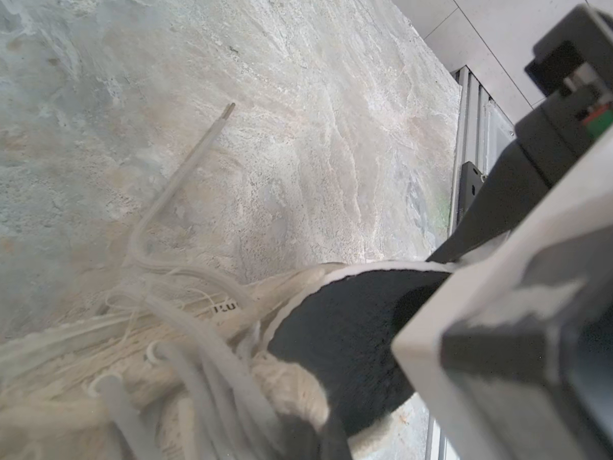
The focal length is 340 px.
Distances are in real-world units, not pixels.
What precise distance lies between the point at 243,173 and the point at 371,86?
0.21 m

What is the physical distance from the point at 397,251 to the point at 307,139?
13.1 cm

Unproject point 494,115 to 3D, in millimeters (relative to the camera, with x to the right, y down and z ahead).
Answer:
(324, -184, 576)

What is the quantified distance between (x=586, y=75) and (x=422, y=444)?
0.27m

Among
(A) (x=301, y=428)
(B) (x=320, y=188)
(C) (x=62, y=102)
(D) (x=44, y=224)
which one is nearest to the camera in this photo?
(A) (x=301, y=428)

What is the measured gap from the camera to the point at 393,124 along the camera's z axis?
0.39m

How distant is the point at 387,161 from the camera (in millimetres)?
362

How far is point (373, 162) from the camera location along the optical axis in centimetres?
34.6

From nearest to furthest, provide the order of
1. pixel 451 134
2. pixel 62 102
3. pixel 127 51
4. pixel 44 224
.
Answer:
pixel 44 224 → pixel 62 102 → pixel 127 51 → pixel 451 134

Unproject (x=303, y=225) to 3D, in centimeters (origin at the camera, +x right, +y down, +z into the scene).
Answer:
(-0.2, -0.3, 26.8)

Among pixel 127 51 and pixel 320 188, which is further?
pixel 320 188

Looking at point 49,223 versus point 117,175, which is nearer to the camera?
point 49,223

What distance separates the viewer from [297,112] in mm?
303

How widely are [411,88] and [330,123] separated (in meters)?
0.18

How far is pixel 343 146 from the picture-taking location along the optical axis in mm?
326

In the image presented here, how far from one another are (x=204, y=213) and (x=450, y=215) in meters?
0.30

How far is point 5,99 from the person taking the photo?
18.0cm

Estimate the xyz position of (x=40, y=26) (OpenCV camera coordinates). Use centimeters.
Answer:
(-15.2, -10.9, 20.1)

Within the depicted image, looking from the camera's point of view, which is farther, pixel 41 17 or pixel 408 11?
pixel 408 11

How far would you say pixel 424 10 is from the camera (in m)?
0.54

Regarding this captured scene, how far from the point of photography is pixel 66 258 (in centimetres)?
17.4

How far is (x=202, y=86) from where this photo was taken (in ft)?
0.83

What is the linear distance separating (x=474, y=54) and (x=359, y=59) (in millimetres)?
294
